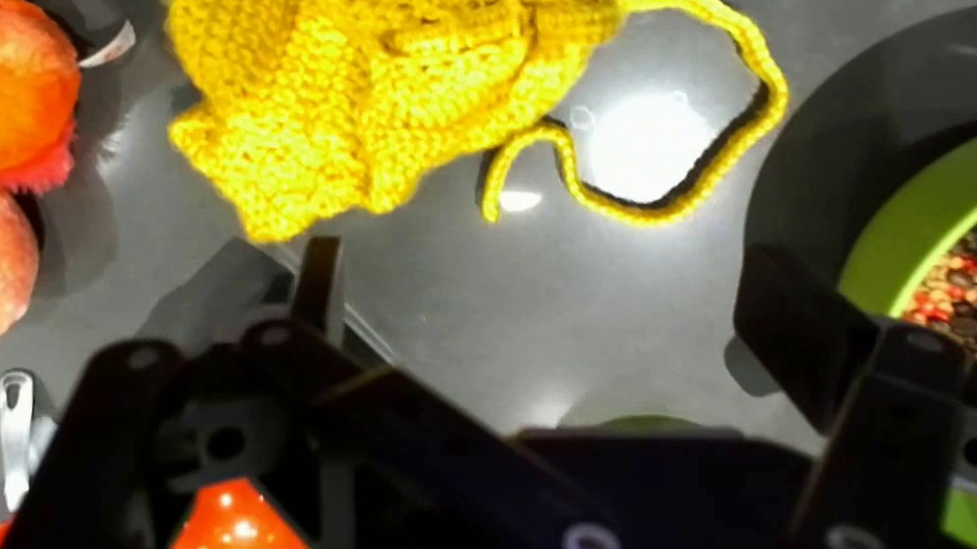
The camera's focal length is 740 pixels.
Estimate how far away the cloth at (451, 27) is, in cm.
30.0
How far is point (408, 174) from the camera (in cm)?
30.0
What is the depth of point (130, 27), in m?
0.338
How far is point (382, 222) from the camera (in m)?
0.360
